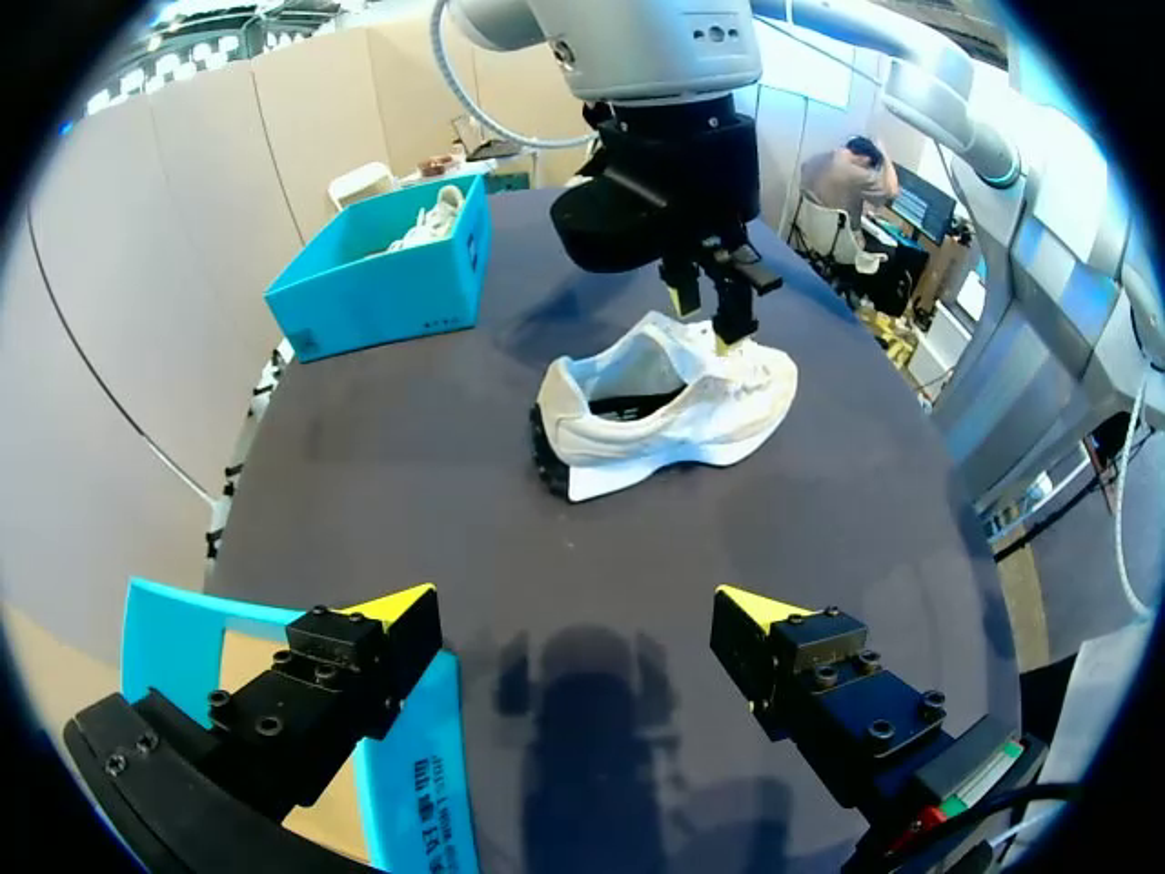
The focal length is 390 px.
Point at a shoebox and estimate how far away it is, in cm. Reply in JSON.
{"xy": [350, 295], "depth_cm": 41.6}
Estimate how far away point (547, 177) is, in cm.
192.8
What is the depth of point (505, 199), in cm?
84.3
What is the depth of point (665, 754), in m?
0.21
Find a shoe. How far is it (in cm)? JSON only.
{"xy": [710, 414], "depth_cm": 30.6}
